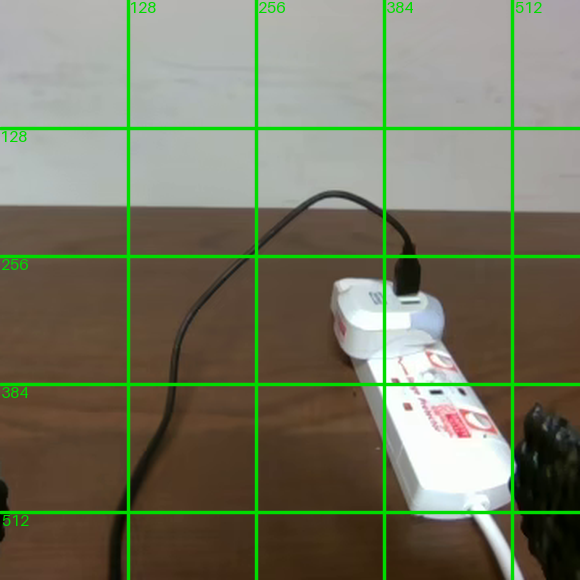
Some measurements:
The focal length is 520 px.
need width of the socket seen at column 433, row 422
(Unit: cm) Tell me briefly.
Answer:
About 6.5 cm, judging by the image.
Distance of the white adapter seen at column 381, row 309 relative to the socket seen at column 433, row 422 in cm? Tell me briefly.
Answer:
Somewhere around 7.8 cm.
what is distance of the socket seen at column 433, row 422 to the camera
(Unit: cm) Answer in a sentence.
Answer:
It's roughly 29.6 cm from the lens.
